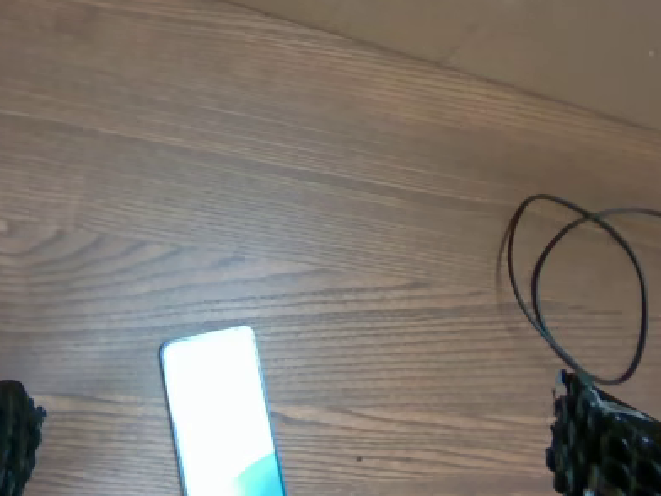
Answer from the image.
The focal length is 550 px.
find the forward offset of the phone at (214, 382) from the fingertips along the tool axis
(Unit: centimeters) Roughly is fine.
~26 centimeters

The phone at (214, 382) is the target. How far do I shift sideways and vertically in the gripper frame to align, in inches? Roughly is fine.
3 inches left / 9 inches down

